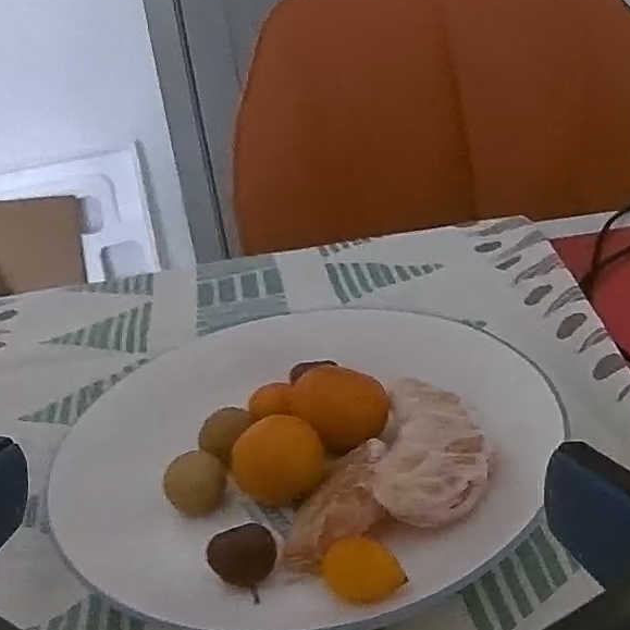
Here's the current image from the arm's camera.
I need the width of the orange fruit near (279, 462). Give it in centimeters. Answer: approx. 3.8 cm
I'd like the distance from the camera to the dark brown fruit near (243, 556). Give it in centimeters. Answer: approx. 28.3 cm
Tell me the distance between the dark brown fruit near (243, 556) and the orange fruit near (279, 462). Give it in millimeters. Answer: approx. 45 mm
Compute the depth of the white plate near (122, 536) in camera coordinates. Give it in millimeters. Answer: approx. 304 mm
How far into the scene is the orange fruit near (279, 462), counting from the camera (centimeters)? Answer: approx. 31.7 cm
